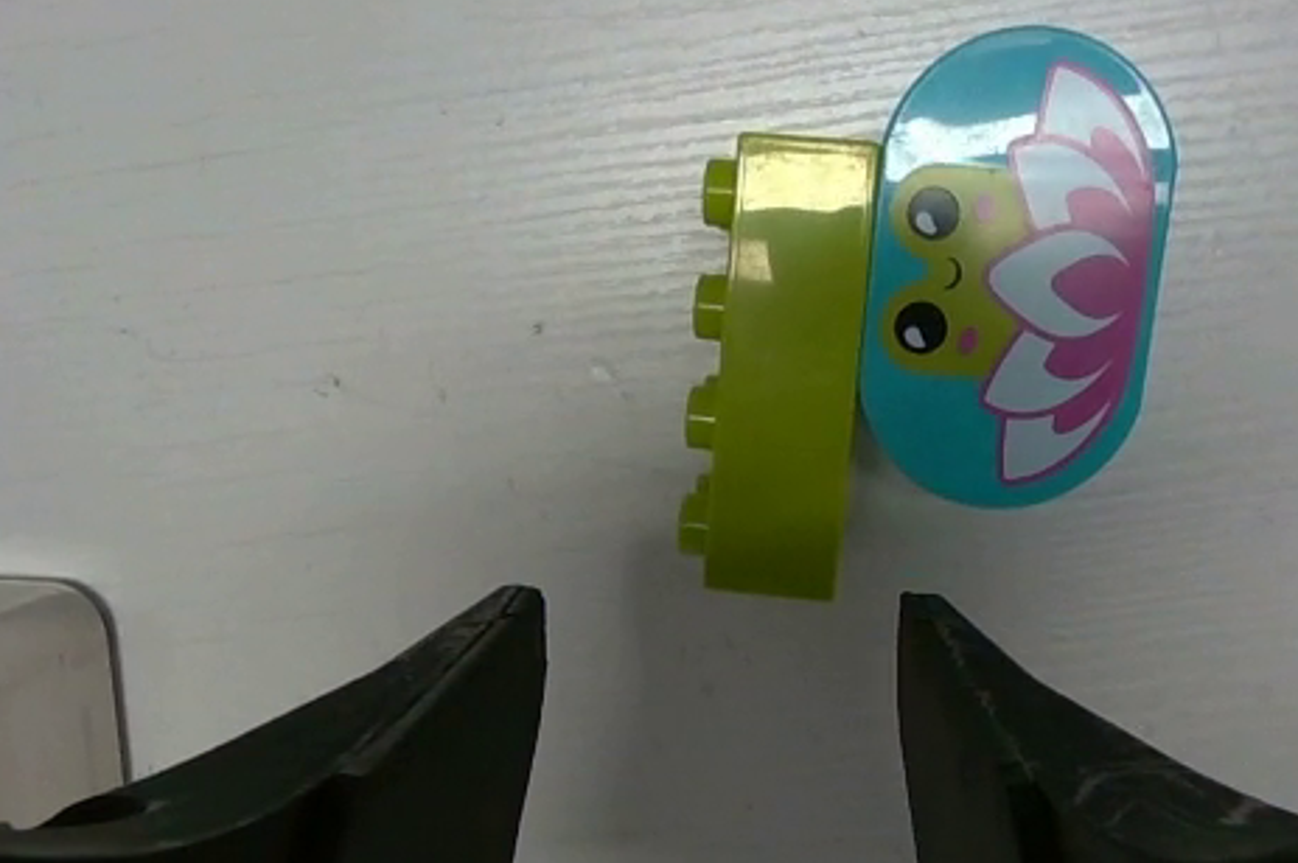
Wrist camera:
Q1. Tell me the actual length of the lime green brick at <780, 365>. In cm, please. Number only.
A1. 6.3

Q2. Please check if the lime green brick at <780, 365>'s width goes beyond 0.9 cm.
A2. Yes

